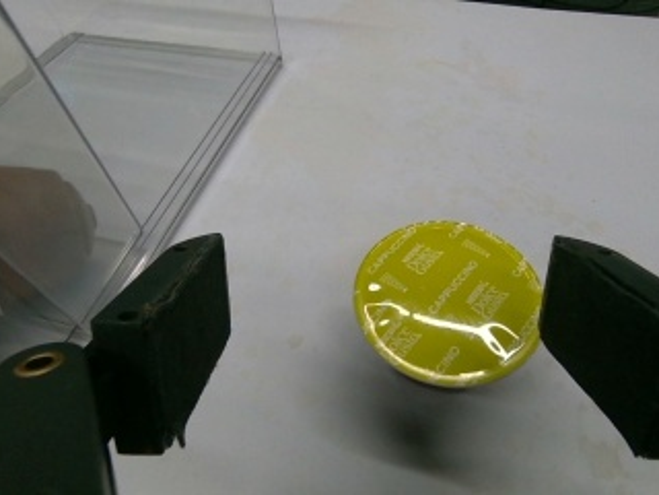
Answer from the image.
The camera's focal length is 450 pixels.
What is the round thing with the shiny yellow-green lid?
A cappuccino coffee pod
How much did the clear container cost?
Can't tell from the photo
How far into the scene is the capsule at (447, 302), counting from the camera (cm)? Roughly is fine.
13 centimeters
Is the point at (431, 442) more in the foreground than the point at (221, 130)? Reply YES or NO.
YES
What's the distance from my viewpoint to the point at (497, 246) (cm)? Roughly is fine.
13 centimeters
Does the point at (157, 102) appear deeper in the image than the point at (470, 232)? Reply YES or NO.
YES
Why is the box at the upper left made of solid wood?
The box at the upper left isn't wood; it's made of clear, see-through material.
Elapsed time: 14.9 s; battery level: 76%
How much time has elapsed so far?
So far, 14.9 s have elapsed.
